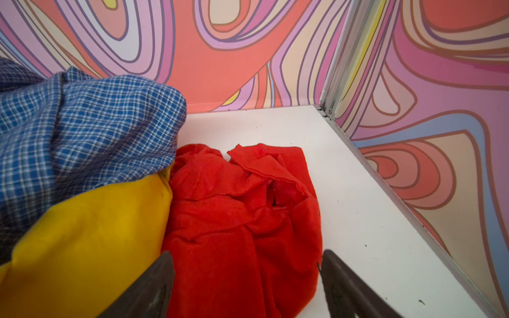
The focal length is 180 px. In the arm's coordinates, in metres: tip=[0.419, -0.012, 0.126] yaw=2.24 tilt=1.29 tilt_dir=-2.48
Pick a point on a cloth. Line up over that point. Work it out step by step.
Cloth: at (242, 241)
Spot straight below the gripper: (241, 294)
Error right in the image ≈ 0.001 m
Error up in the image ≈ 0.036 m
Image right, in the arm's axes = (cos(yaw), sin(yaw)) = (cos(2.24), sin(2.24)) = (-0.620, 0.784)
Image up, in the arm's axes = (-sin(yaw), cos(yaw)) = (-0.784, -0.620)
Move = error right * image right + error up * image up = 0.001 * (-0.620, 0.784) + 0.036 * (-0.784, -0.620) = (-0.029, -0.022) m
Goal = tip + move = (0.419, -0.012) + (-0.029, -0.022) = (0.390, -0.034) m
Length of the move = sqrt((-0.029)^2 + (-0.022)^2) = 0.036 m
Already lined up (within 0.02 m)? 0.036 >= 0.02, so no
